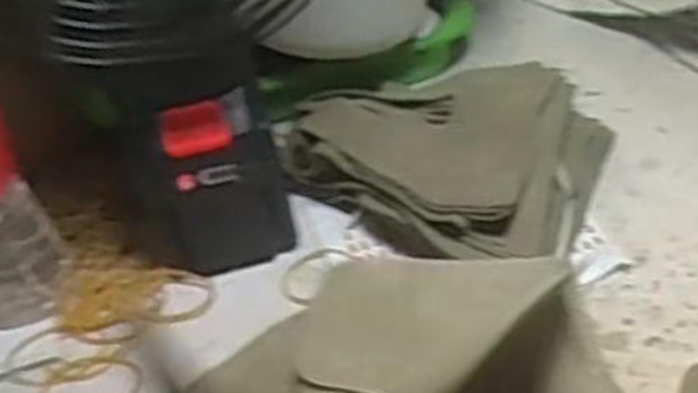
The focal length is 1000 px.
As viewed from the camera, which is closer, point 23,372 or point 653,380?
point 653,380

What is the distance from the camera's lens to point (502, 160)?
1.736 feet

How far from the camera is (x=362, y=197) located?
56.2 cm

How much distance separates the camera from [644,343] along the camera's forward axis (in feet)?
1.57

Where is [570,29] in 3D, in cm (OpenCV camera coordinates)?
(15.6, -11.8, 70.1)

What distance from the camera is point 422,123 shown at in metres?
0.57

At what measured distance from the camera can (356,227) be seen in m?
0.58

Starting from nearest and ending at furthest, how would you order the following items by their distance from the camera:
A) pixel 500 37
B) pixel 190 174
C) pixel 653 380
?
pixel 653 380 < pixel 190 174 < pixel 500 37

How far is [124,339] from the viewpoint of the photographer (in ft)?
1.79

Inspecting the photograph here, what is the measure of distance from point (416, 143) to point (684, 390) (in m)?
0.20

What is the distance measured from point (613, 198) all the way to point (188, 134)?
23.5 cm

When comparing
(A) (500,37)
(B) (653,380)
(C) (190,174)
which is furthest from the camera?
(A) (500,37)

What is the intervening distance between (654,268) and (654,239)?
0.02 metres

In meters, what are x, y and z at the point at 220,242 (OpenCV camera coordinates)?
(-0.068, 0.026, 0.556)

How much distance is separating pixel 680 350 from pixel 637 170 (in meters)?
0.14

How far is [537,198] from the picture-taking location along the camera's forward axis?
51.4 centimetres

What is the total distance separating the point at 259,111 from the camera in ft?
2.10

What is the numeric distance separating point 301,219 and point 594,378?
1.165 feet

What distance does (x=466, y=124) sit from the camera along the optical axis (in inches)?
21.97

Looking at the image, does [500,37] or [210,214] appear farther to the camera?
[500,37]

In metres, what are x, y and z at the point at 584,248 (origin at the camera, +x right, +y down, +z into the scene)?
(0.129, 0.028, 0.537)

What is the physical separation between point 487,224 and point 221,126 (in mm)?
142
